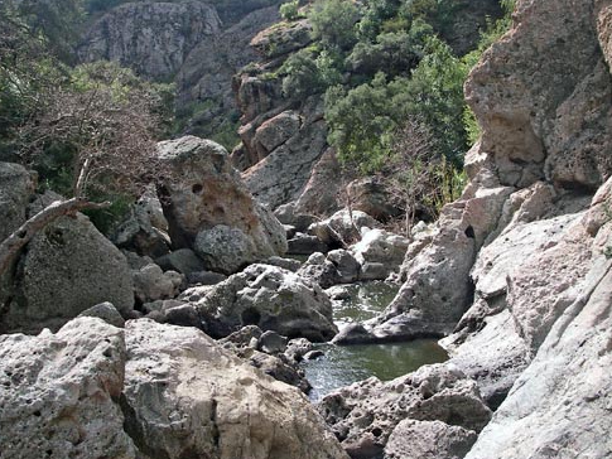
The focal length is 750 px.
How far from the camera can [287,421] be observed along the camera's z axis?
27.4 feet

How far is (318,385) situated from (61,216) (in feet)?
22.6

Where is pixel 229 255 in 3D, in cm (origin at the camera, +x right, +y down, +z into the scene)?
(-260, 87, 2532)

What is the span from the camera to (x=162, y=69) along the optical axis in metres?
79.4

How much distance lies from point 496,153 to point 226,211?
34.6 ft

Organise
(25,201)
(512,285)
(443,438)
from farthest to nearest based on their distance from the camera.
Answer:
(25,201) > (512,285) > (443,438)

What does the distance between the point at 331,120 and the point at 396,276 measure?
2064 centimetres

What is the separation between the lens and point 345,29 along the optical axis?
54372mm

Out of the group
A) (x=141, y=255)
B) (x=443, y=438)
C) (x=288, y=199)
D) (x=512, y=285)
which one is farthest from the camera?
(x=288, y=199)

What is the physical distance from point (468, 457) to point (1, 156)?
55.5 feet

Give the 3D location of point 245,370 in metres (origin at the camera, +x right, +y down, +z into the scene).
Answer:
(-0.73, 1.69, 8.98)

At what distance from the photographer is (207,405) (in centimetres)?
788

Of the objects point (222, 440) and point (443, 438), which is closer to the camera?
point (222, 440)

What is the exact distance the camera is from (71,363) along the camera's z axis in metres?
7.42

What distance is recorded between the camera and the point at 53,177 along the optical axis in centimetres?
2236

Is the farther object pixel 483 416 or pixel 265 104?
pixel 265 104

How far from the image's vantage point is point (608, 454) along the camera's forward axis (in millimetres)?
5956

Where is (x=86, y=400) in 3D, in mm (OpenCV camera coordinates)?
(-2082, 1622, 7102)

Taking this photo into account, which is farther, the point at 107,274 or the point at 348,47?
the point at 348,47

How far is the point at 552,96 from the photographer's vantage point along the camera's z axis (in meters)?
18.6

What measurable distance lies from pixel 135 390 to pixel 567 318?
185 inches

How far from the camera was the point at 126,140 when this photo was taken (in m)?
19.1

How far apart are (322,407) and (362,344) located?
517cm
